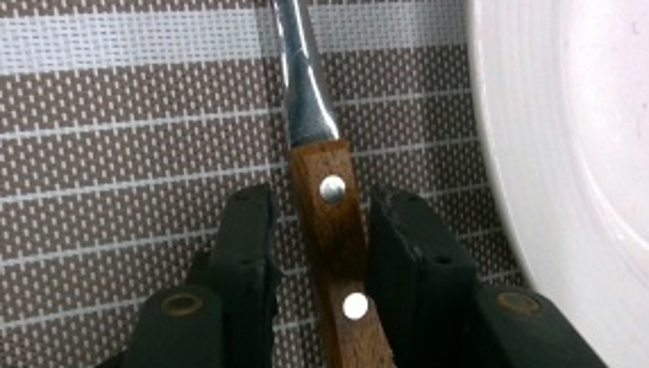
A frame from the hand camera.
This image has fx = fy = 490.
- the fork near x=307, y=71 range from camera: 4.4 in.
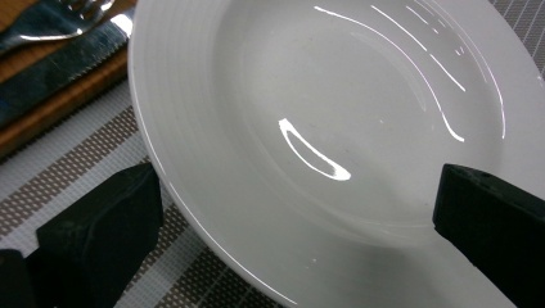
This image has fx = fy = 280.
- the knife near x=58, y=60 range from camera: 4.5 in.
